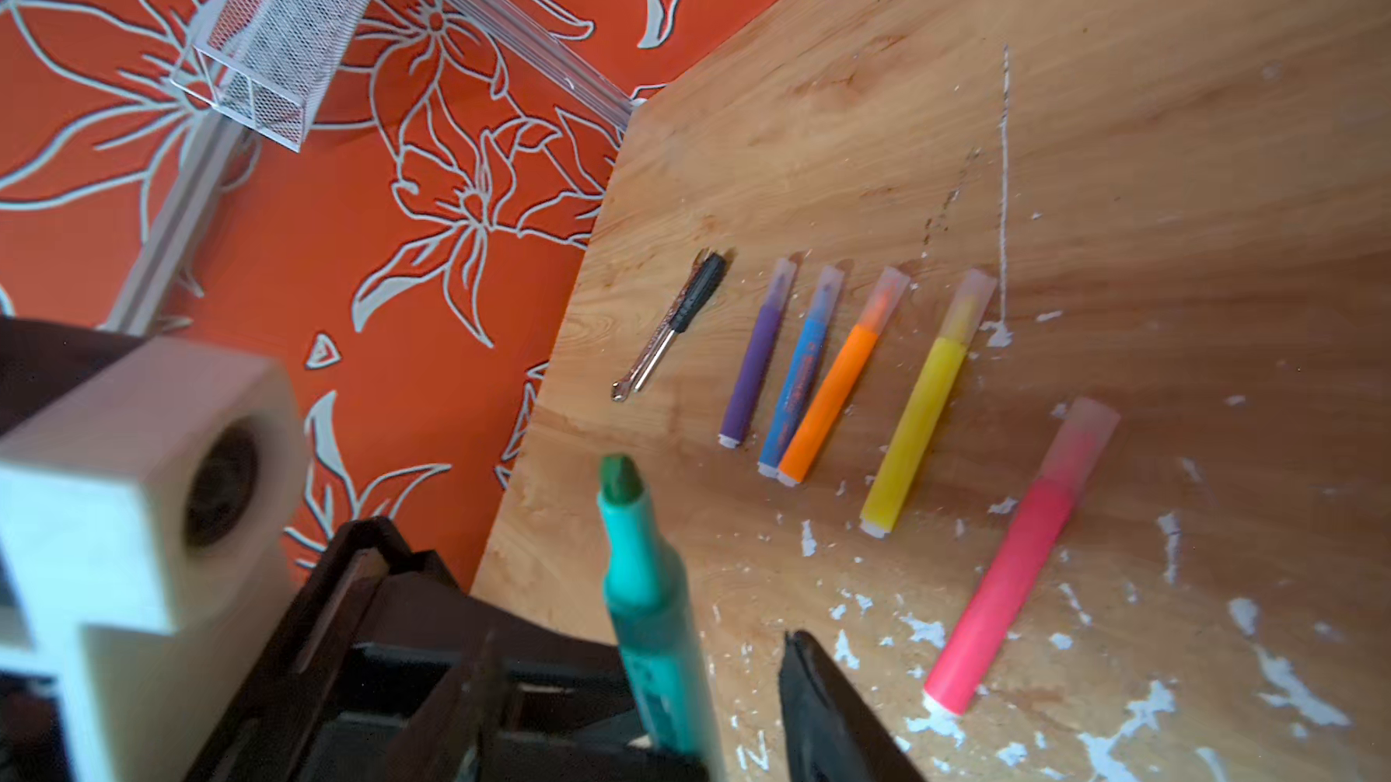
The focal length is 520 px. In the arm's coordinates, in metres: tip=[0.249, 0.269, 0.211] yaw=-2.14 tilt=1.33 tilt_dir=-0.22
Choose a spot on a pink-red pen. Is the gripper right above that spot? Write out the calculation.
Pink-red pen: at (1046, 507)
Going straight down, the gripper lands at: (644, 660)
Offset right in the picture ≈ 0.023 m
Offset up in the picture ≈ 0.067 m
Picture right, in the arm's axes = (cos(yaw), sin(yaw)) = (cos(-2.14), sin(-2.14)) = (-0.539, -0.842)
Picture up, in the arm's axes = (-sin(yaw), cos(yaw)) = (0.842, -0.539)
Move = offset right × picture right + offset up × picture up = 0.023 × (-0.539, -0.842) + 0.067 × (0.842, -0.539) = (0.044, -0.055) m
Goal = tip + move = (0.249, 0.269) + (0.044, -0.055) = (0.293, 0.214) m
Distance to move = √(0.044² + (-0.055)²) = 0.070 m
Lined up (within 0.02 m)? 0.070 ≥ 0.02, so no
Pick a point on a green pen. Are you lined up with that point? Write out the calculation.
Green pen: at (647, 595)
Going straight down, the gripper lands at: (644, 660)
Offset right in the picture ≈ 0.014 m
Offset up in the picture ≈ 0.006 m
Picture right, in the arm's axes = (cos(yaw), sin(yaw)) = (cos(-2.14), sin(-2.14)) = (-0.539, -0.842)
Picture up, in the arm's axes = (-sin(yaw), cos(yaw)) = (0.842, -0.539)
Move = offset right × picture right + offset up × picture up = 0.014 × (-0.539, -0.842) + 0.006 × (0.842, -0.539) = (-0.002, -0.015) m
Goal = tip + move = (0.249, 0.269) + (-0.002, -0.015) = (0.247, 0.254) m
Distance to move = √((-0.002)² + (-0.015)²) = 0.015 m
Lined up (within 0.02 m)? 0.015 < 0.02, so yes
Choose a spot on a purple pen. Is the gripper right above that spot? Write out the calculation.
Purple pen: at (766, 329)
Going straight down, the gripper lands at: (644, 660)
Offset right in the picture ≈ -0.085 m (as if seen from straight overhead; perspective puts the point's pixel right of the landing spot)
Offset up in the picture ≈ 0.234 m
Picture right, in the arm's axes = (cos(yaw), sin(yaw)) = (cos(-2.14), sin(-2.14)) = (-0.539, -0.842)
Picture up, in the arm's axes = (-sin(yaw), cos(yaw)) = (0.842, -0.539)
Move = offset right × picture right + offset up × picture up = -0.085 × (-0.539, -0.842) + 0.234 × (0.842, -0.539) = (0.243, -0.055) m
Goal = tip + move = (0.249, 0.269) + (0.243, -0.055) = (0.492, 0.214) m
Distance to move = √(0.243² + (-0.055)²) = 0.249 m
Lined up (within 0.02 m)? 0.249 ≥ 0.02, so no
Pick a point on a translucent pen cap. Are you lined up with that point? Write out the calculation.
Translucent pen cap: at (973, 293)
Going straight down, the gripper lands at: (644, 660)
Offset right in the picture ≈ 0.038 m
Offset up in the picture ≈ 0.169 m
Picture right, in the arm's axes = (cos(yaw), sin(yaw)) = (cos(-2.14), sin(-2.14)) = (-0.539, -0.842)
Picture up, in the arm's axes = (-sin(yaw), cos(yaw)) = (0.842, -0.539)
Move = offset right × picture right + offset up × picture up = 0.038 × (-0.539, -0.842) + 0.169 × (0.842, -0.539) = (0.122, -0.123) m
Goal = tip + move = (0.249, 0.269) + (0.122, -0.123) = (0.371, 0.146) m
Distance to move = √(0.122² + (-0.123)²) = 0.173 m
Lined up (within 0.02 m)? 0.173 ≥ 0.02, so no
